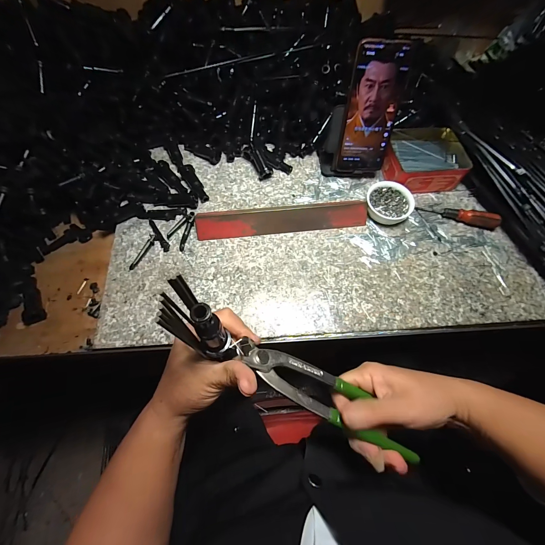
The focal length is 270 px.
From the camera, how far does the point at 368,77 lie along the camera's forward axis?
0.38 meters

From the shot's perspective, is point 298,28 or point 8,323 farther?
point 298,28

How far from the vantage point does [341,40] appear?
1.669ft

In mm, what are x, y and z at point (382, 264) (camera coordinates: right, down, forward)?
(164, -12, 407)

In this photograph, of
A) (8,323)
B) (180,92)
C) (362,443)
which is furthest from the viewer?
(180,92)

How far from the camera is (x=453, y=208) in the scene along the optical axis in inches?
18.09

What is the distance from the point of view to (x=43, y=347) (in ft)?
1.18

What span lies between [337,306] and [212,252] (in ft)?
0.64

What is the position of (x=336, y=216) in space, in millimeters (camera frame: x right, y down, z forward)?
(99, -85, 422)

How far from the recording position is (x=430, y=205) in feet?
1.51

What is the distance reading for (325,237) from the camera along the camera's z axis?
42.2 centimetres

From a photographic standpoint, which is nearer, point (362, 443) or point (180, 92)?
point (362, 443)

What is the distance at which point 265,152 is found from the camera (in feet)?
1.55

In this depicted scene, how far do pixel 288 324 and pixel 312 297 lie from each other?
52 millimetres

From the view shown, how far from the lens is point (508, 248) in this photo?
0.43 meters

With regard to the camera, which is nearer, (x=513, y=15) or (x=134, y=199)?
(x=134, y=199)

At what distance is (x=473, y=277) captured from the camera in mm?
404

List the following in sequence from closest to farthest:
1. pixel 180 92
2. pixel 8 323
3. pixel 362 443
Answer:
pixel 362 443 → pixel 8 323 → pixel 180 92

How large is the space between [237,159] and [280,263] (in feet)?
0.72

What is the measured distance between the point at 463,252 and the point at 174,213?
45.1cm

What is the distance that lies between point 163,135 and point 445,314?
53.9 centimetres

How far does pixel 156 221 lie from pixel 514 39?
0.74 meters

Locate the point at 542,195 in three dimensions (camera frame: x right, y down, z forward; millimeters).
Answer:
(383, -109, 387)
